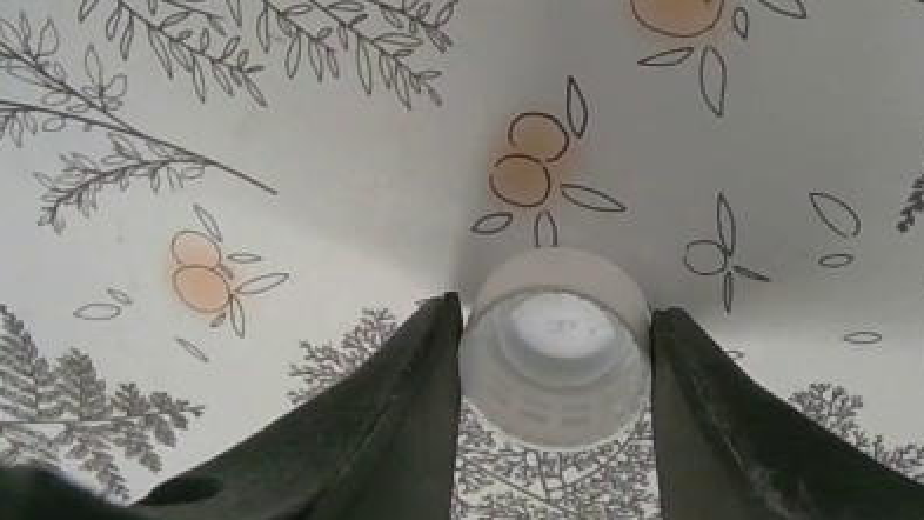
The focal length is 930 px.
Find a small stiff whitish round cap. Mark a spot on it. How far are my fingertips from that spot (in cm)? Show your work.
Where the fingertips would meet: pixel (555, 322), depth ≈ 14.9 cm
Small stiff whitish round cap: pixel (553, 361), depth ≈ 15.4 cm
Ahead = object depth - fingertip depth = 15.4 - 14.9 = 0.5 cm
Right of the fingertips ≈ 0.0 cm
Down from the fingertips ≈ 0.7 cm
Distance = sqrt(ahead^2 + right^2 + down^2) = sqrt(0.5^2 + 0.0^2 + 0.7^2) = 0.9 cm
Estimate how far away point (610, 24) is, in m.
0.131
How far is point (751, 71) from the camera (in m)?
0.132
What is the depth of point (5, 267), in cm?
16.4
